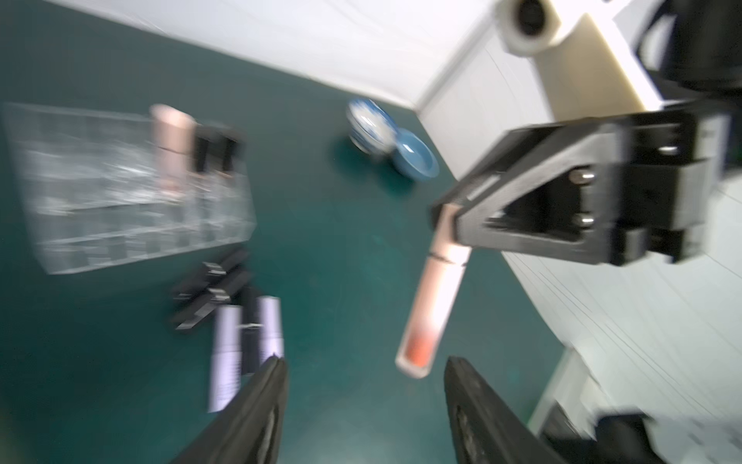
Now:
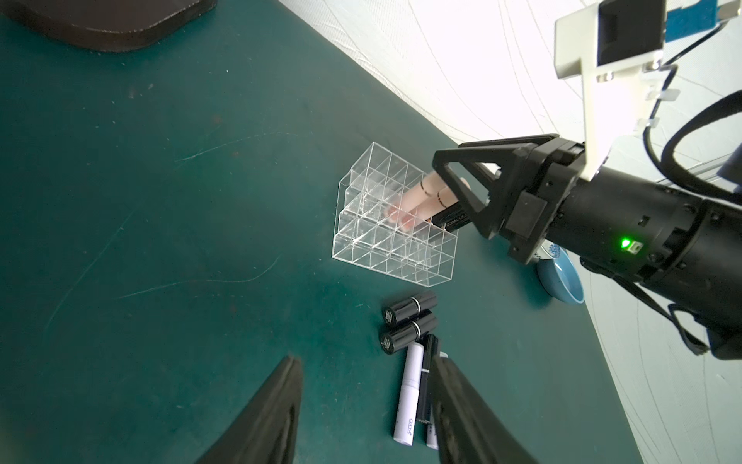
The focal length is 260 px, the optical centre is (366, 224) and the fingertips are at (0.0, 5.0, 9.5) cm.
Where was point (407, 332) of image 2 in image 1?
[204, 302]
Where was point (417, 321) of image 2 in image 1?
[218, 285]
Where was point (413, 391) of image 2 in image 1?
[227, 356]
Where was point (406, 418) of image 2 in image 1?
[218, 387]
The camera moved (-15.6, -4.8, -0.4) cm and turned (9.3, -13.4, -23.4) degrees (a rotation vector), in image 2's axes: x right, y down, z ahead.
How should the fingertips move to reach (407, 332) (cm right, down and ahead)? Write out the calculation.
In image 1: (204, 302)
Lens distortion: small
Corrected for the turn = (204, 302) rotated by (-9.3, 13.4, 23.4) degrees = (250, 282)
Parallax in x = 250 − 407 = -157 px
Pixels from centre = 250 − 366 = -116 px
Depth = (focal length × move right − pixels from centre × move ahead) / parallax = (260 × (-15.6) − (-116) × (-0.4)) / (-157) = (-4056 − 46.4) / (-157) = -4102.4 / (-157) = 26.1 cm
Right of the camera ≈ 4.1 cm
Down from the camera ≈ 10.2 cm
Offset = (right, down, depth) − fingertips = (4.1, 10.2, 26.1) − (0.0, 5.0, 9.5) = (4.1, 5.2, 16.6) cm
Would closing now pinch that exact spot? no
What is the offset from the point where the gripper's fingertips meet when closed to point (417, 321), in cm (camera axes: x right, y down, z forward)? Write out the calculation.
In image 1: (218, 285)
Lens distortion: small
Corrected for the turn = (218, 285) rotated by (-9.3, 13.4, 23.4) degrees = (267, 273)
Parallax in x = 267 − 417 = -150 px
Pixels from centre = 267 − 366 = -99 px
Depth = (focal length × move right − pixels from centre × move ahead) / parallax = (260 × (-15.6) − (-99) × (-0.4)) / (-150) = (-4056 − 39.6) / (-150) = -4095.6 / (-150) = 27.3 cm
Right of the camera ≈ 5.4 cm
Down from the camera ≈ 9.5 cm
Offset = (right, down, depth) − fingertips = (5.4, 9.5, 27.3) − (0.0, 5.0, 9.5) = (5.4, 4.5, 17.8) cm
Would closing now pinch that exact spot? no
